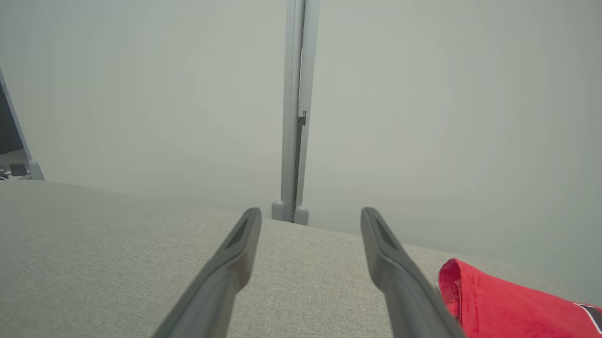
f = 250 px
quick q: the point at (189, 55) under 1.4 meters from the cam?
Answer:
yes
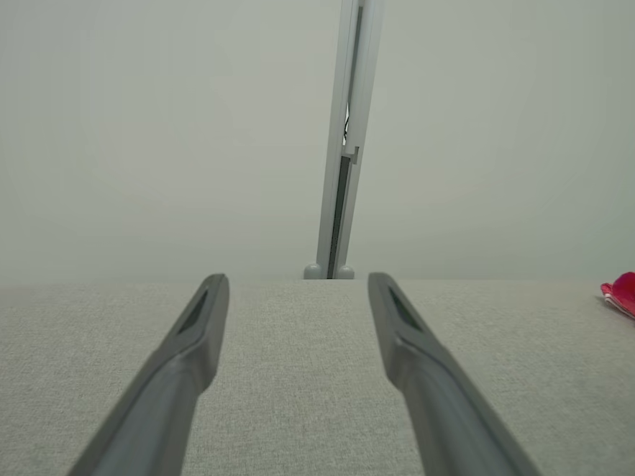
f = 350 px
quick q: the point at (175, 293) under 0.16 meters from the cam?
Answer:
no
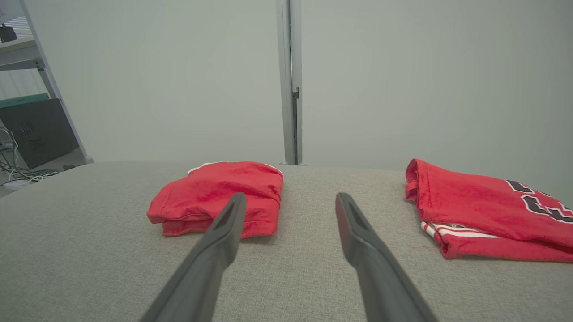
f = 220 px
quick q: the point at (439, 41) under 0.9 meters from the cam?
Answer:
yes
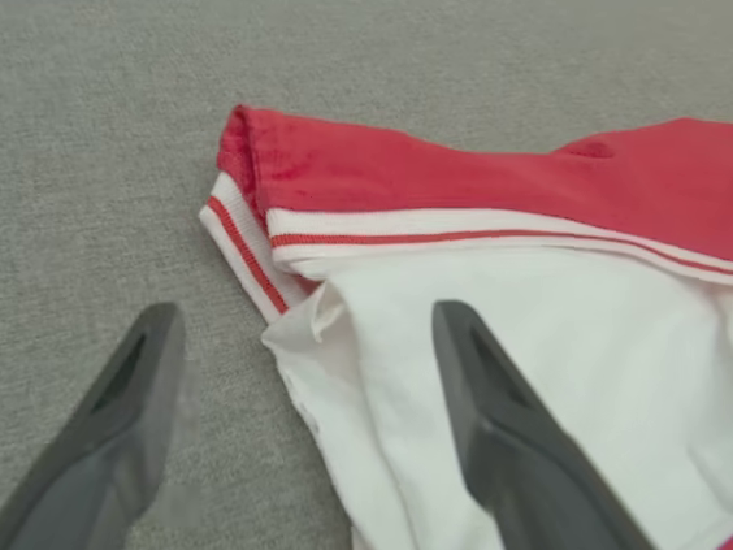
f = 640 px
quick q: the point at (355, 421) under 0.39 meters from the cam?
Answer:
yes
